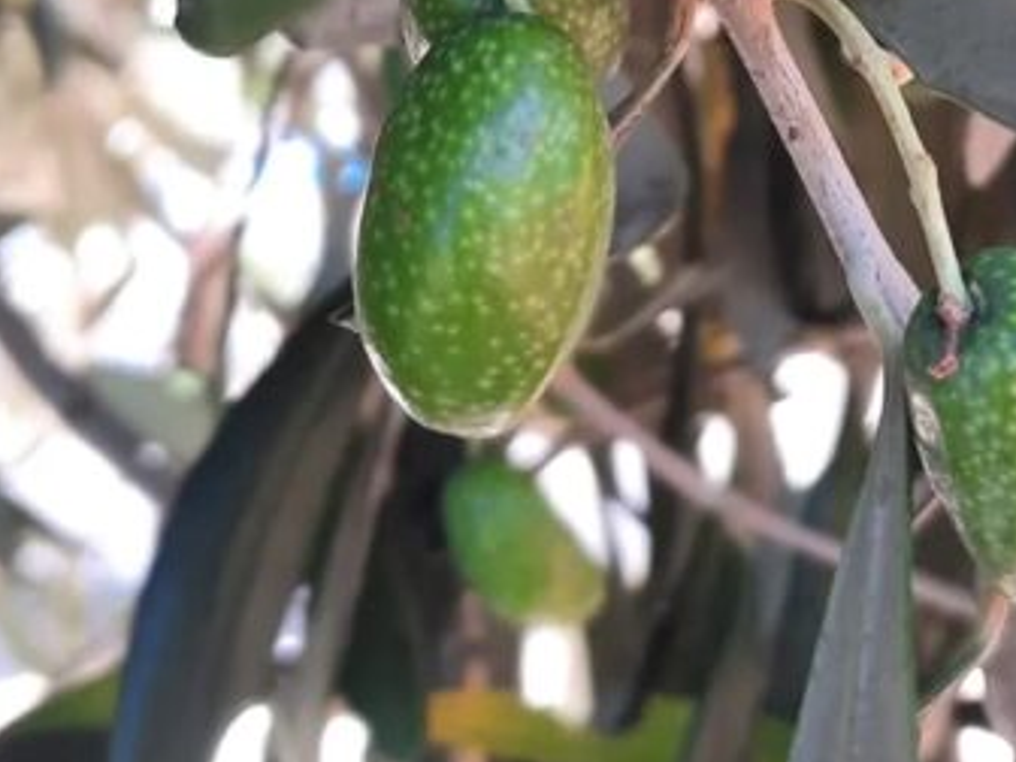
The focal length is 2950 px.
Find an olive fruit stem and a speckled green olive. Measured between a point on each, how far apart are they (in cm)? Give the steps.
Olive fruit stem: pixel (902, 140), depth ~ 15.1 cm
Speckled green olive: pixel (485, 225), depth ~ 15.3 cm
Gap across the image ~ 2.2 cm
Depth gap = 15.3 - 15.1 = 0.2 cm
Distance = sqrt(gap across the image**2 + depth gap**2) = sqrt(2.2**2 + 0.2**2) = 2.2 cm
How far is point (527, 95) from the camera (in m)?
0.153
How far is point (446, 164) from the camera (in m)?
0.153
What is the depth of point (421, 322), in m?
0.155
